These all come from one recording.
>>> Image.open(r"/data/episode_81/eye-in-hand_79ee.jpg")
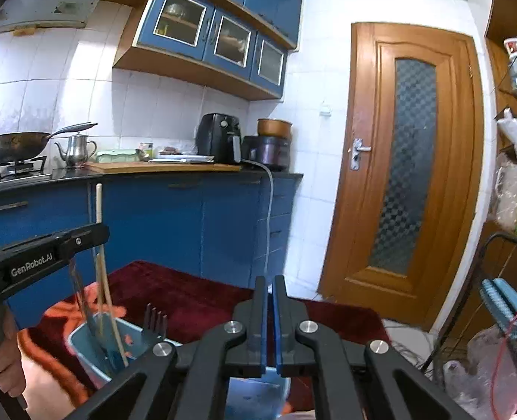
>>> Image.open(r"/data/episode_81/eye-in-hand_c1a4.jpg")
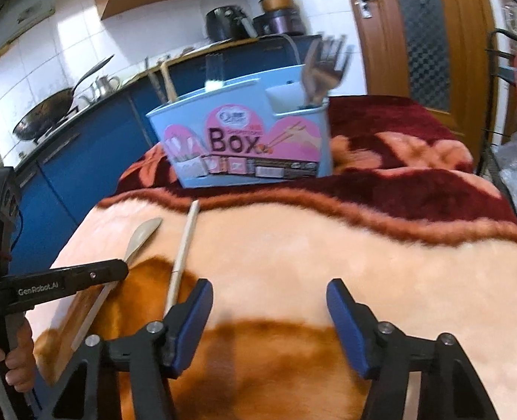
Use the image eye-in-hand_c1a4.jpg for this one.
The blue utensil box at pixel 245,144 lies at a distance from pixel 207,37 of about 1458 millimetres.
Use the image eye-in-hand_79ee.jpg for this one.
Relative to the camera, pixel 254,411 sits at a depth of 149 millimetres.
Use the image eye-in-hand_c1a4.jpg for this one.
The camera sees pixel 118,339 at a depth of 66 millimetres.
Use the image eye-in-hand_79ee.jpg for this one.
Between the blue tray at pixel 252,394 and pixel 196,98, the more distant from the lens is pixel 196,98.
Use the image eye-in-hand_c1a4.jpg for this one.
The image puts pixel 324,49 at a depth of 131 millimetres.
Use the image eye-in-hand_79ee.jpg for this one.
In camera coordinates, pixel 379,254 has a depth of 1181 millimetres.
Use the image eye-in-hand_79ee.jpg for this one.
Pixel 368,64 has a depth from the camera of 1037 millimetres.
